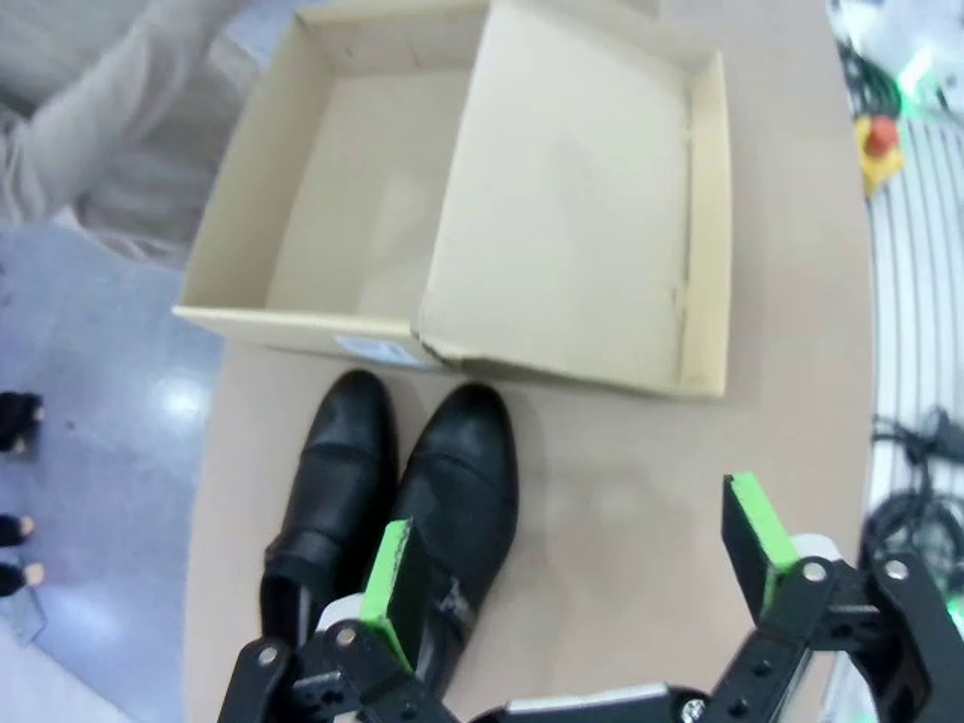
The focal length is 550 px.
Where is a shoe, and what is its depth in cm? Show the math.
Location: (460, 481)
Edge pixels: (392, 517), (506, 555)
Span in the image = sqrt((506 - 392)^2 + (555 - 517)^2) = 120 px
True span: about 8.9 cm
Distance = focal length * true span / span in the image = 550 * 8.9 / 120 = 40.8 cm
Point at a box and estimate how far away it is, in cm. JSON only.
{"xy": [463, 181], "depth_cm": 35.3}
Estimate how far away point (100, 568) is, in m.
1.549
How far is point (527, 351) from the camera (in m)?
0.349
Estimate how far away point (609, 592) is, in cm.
39.3
